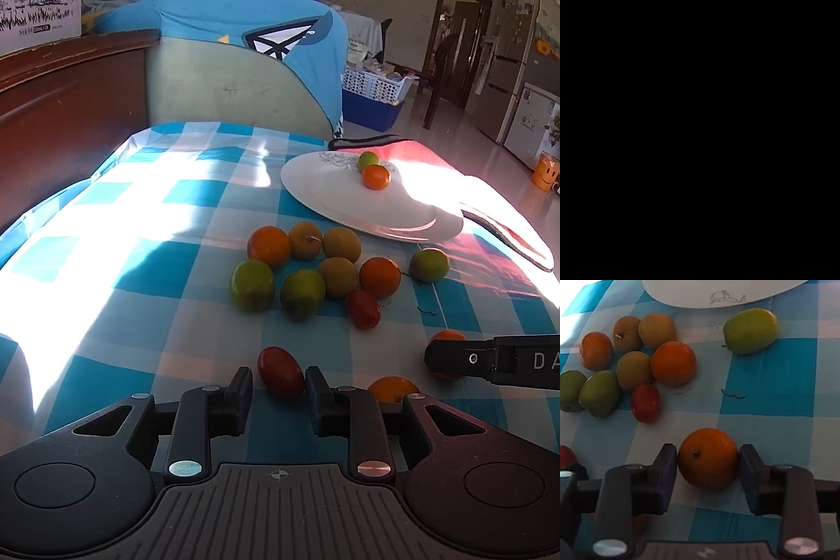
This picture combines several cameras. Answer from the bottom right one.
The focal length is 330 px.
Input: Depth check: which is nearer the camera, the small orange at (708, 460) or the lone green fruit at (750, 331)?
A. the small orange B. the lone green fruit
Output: A. the small orange
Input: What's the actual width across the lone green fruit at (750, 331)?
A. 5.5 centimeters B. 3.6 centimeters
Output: B. 3.6 centimeters
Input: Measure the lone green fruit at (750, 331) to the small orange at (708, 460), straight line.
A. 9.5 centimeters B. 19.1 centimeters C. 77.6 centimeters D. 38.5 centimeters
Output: A. 9.5 centimeters
